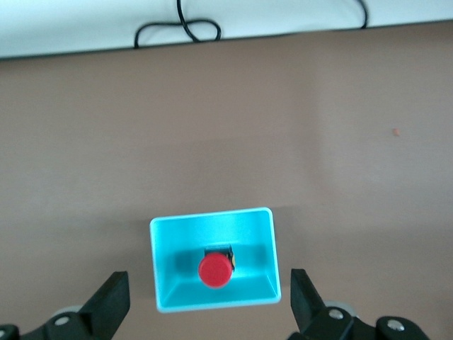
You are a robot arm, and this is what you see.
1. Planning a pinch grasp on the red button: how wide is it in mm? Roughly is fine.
About 37mm.
